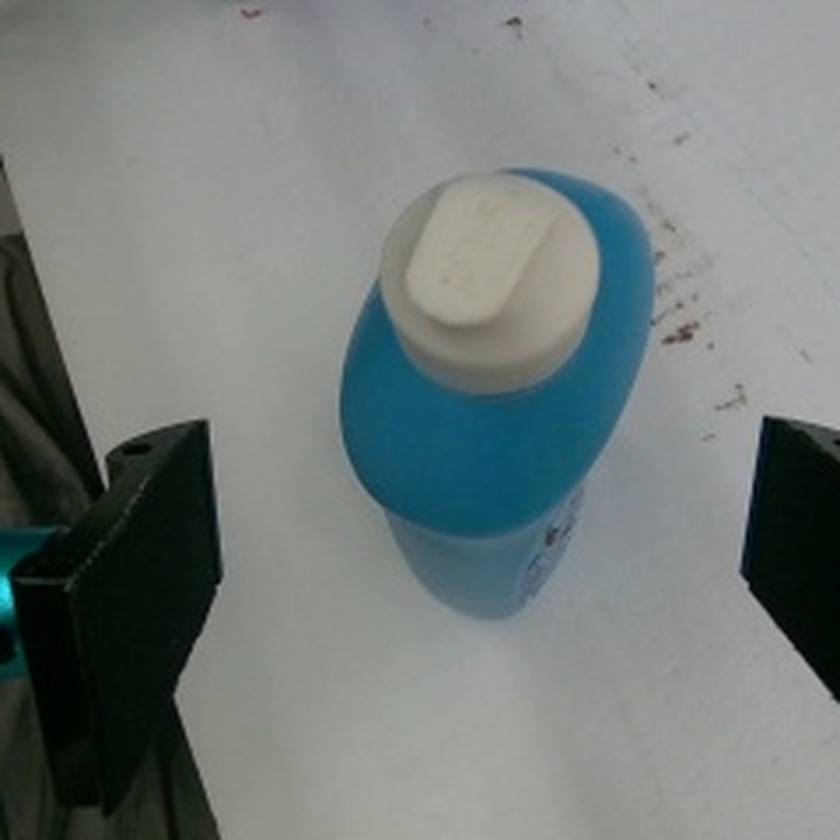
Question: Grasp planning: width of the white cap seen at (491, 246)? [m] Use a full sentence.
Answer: Width-wise, the white cap seen at (491, 246) comes in at 0.031 m.

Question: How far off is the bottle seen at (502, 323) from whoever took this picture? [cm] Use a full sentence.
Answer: Along the camera's viewing axis, the bottle seen at (502, 323) is 10.4 cm out.

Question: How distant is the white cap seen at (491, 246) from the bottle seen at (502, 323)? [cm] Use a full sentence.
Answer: Measured in 3D, the distance from the bottle seen at (502, 323) to the white cap seen at (491, 246) is 1.1 cm.

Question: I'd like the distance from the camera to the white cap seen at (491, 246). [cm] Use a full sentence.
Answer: The depth of the white cap seen at (491, 246) is 10.4 cm.

